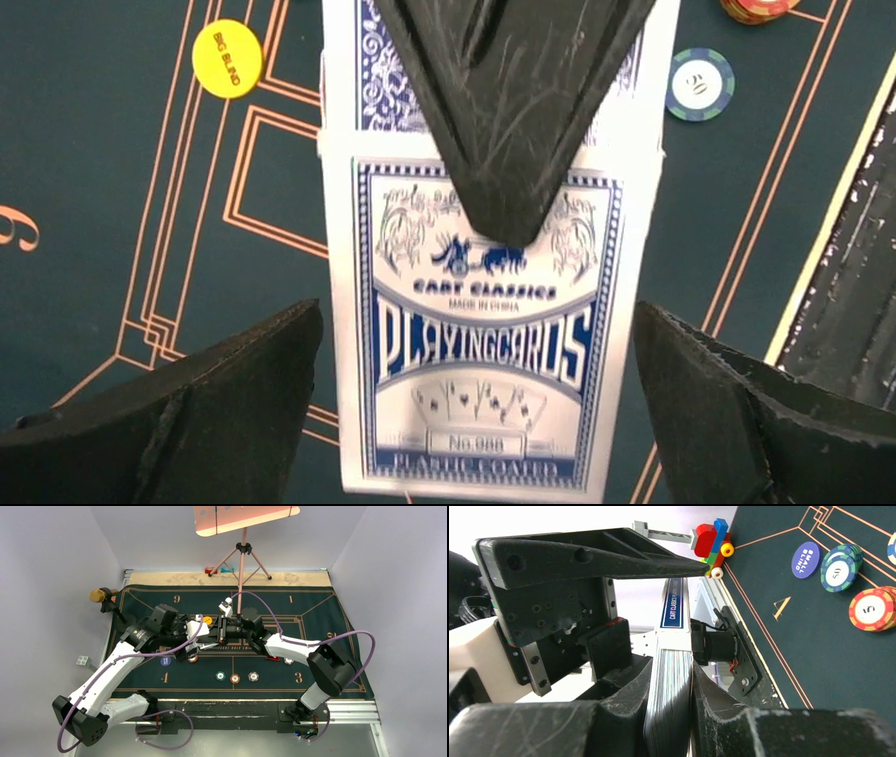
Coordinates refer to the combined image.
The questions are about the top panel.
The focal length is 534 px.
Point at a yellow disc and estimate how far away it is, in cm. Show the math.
Pixel: (226, 57)
Edges: (228, 18), (228, 99)
Size in the image = 99 - 18 = 81 px
Physical size ≈ 5.0 cm
Distance = focal length × physical size / size in the image = 534 × 5.0 / 81 = 33.0 cm
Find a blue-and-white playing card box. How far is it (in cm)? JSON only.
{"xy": [474, 348], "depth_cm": 11.3}
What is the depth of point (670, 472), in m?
0.116
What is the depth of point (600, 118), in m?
0.098
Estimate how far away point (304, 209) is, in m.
0.343
